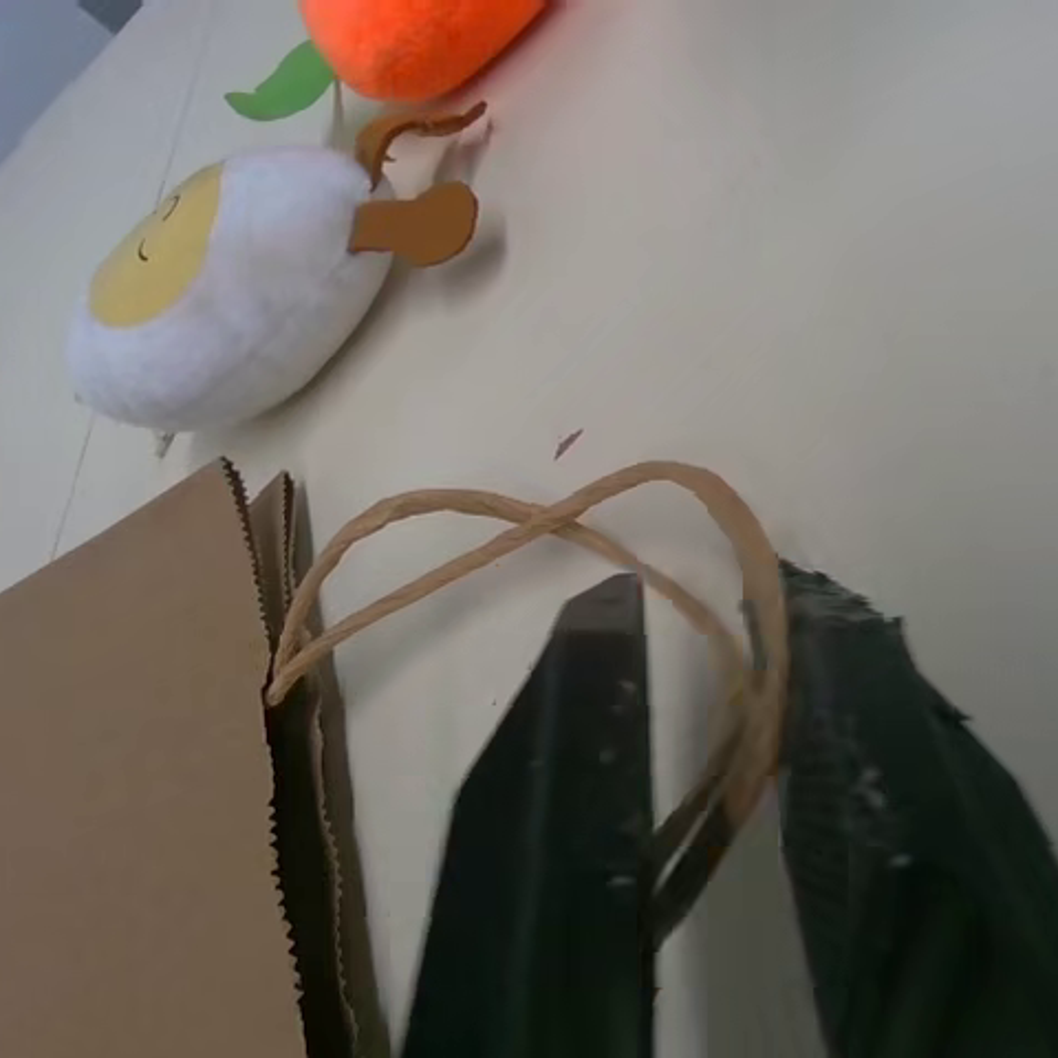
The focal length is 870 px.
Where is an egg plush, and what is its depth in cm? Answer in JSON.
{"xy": [223, 303], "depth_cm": 18.6}
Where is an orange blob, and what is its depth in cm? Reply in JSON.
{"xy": [395, 49], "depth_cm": 20.8}
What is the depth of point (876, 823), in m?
0.063
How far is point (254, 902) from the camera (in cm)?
12.7
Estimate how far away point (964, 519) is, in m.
0.107
